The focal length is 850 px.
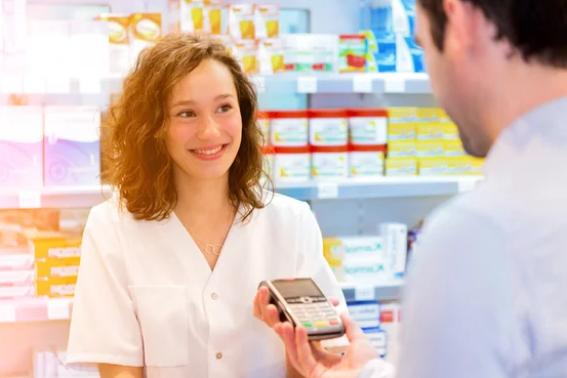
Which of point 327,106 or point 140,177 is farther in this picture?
point 327,106

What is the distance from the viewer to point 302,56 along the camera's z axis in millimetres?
3471

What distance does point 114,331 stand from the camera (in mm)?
2028

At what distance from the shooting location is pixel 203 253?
217cm

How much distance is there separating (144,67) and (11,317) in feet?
4.49

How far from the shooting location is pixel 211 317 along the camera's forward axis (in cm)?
207

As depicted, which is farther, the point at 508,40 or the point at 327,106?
the point at 327,106

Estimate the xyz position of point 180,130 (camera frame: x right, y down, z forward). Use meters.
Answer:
(-0.25, -0.14, 2.10)

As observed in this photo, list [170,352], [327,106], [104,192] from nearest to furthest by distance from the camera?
[170,352], [104,192], [327,106]

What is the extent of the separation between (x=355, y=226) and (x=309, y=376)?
2.63 m

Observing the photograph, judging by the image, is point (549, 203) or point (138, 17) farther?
point (138, 17)

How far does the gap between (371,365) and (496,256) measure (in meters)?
0.48

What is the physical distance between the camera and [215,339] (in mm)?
2063

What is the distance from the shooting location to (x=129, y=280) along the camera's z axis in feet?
6.81

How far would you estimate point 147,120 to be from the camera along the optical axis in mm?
2120

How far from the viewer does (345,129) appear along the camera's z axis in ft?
11.8

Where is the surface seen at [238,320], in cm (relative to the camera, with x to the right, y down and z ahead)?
(-11, 33, 210)

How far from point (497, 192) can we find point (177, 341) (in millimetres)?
1338

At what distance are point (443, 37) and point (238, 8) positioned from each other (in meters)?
2.58

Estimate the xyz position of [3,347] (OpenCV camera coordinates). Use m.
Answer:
(-1.19, 0.68, 3.62)

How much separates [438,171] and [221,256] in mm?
1835

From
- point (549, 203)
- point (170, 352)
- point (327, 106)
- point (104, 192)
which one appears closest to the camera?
point (549, 203)

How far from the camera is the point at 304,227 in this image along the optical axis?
2228mm
